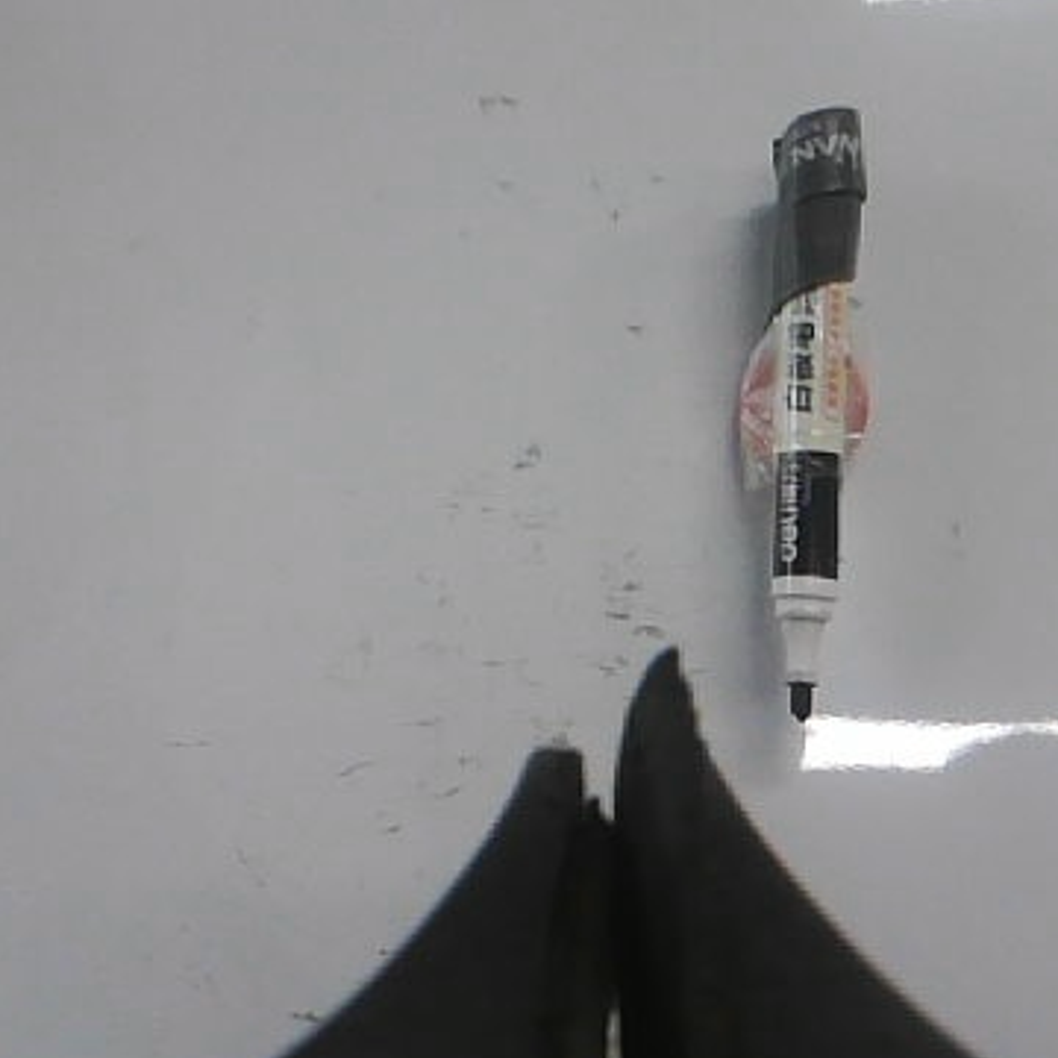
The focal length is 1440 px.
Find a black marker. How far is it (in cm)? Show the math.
Location: (815, 157)
Edge pixels: (810, 712), (820, 110)
Span in the image = sqrt((820 - 810)^2 + (712 - 110)^2) = 602 px
True span ≈ 13.8 cm
Distance = focal length * true span / span in the image = 1440 * 13.8 / 602 = 33.0 cm
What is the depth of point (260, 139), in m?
0.377
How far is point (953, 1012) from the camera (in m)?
0.319
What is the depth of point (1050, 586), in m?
0.338
